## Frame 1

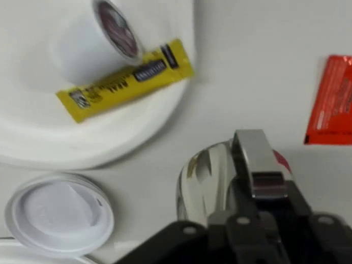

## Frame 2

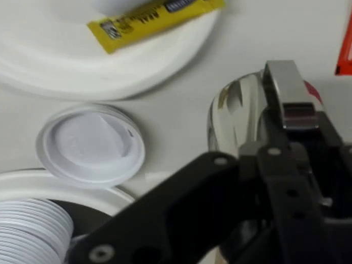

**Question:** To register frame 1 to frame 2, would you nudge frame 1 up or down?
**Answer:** up

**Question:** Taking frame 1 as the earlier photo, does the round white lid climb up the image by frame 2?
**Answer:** yes

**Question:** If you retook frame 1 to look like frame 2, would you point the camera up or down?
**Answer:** down

